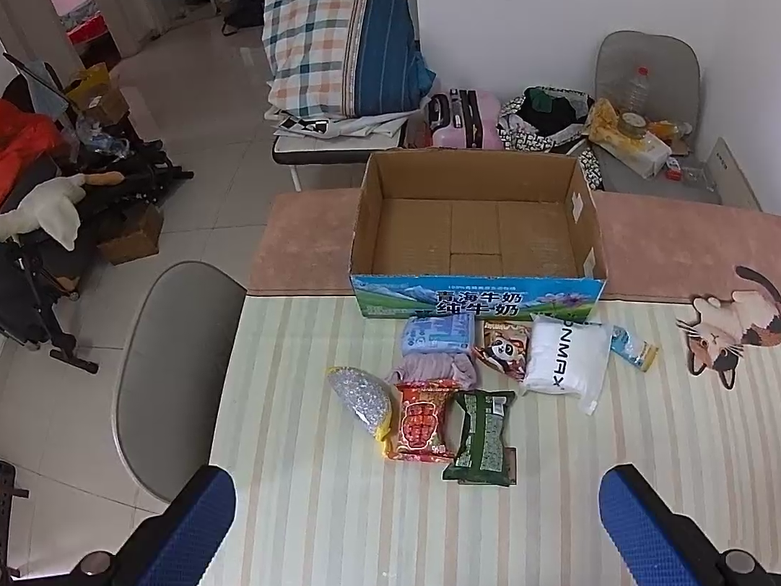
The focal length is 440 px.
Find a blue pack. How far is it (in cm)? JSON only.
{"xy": [438, 334], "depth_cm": 58.2}
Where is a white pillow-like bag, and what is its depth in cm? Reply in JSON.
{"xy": [560, 363], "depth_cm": 53.7}
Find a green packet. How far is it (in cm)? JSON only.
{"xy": [479, 439], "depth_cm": 51.3}
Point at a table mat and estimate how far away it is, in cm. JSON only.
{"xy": [738, 459], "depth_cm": 50.1}
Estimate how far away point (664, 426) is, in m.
0.539
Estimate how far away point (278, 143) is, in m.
1.310
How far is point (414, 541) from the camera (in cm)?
49.9
